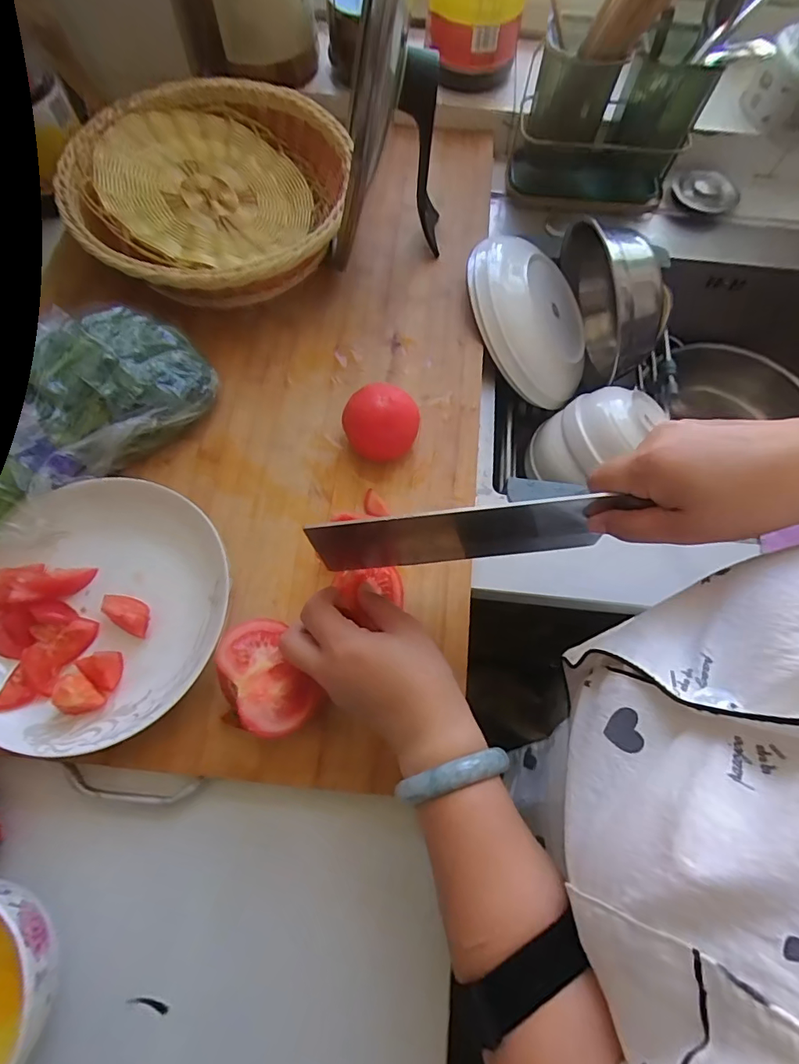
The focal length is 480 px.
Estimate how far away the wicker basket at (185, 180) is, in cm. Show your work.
Edges: (53, 182), (349, 182)
Physical size ≈ 31.4 cm
Size in the image = 349 − 53 = 296 px
Distance from the camera = focal length × physical size / size in the image = 480 × 31.4 / 296 = 50.9 cm
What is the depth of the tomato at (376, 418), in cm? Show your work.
Edges: (381, 382), (381, 463)
Physical size ≈ 7.3 cm
Size in the image = 463 − 382 = 81 px
Distance from the camera = focal length × physical size / size in the image = 480 × 7.3 / 81 = 43.3 cm
